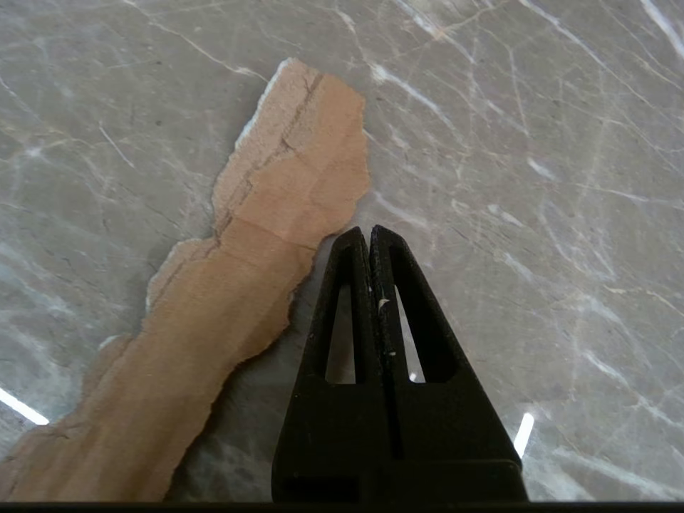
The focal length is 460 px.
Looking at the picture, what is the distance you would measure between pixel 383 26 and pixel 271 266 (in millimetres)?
93

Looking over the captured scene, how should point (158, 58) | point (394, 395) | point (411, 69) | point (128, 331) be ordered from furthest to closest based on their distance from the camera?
point (411, 69), point (158, 58), point (128, 331), point (394, 395)

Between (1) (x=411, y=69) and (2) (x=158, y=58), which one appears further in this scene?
(1) (x=411, y=69)

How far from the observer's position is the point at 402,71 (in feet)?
0.486

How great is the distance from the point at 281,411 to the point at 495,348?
0.060 m

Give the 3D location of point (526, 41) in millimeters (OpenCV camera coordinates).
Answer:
(69, -80, 173)

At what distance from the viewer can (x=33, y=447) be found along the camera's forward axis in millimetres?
85

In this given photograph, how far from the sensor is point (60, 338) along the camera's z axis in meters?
0.093

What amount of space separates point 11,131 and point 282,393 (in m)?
0.087

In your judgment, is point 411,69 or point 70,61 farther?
point 411,69

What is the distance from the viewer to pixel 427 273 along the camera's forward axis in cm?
12.7

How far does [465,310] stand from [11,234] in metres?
0.110

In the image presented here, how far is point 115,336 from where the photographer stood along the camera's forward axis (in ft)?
0.316

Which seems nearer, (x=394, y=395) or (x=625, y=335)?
(x=394, y=395)

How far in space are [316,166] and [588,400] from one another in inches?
3.92

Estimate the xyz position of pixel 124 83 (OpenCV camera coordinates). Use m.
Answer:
(-0.056, -0.044, 0.116)

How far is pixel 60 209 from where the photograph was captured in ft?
0.333

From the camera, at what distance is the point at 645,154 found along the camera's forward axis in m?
0.173

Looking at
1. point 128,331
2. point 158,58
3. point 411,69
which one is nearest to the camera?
point 128,331

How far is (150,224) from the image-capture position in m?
0.107

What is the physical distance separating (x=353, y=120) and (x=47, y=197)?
0.081m

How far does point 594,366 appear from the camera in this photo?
0.134 metres

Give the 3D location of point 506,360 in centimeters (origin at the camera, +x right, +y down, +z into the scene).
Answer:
(4.4, 2.8, 12.5)
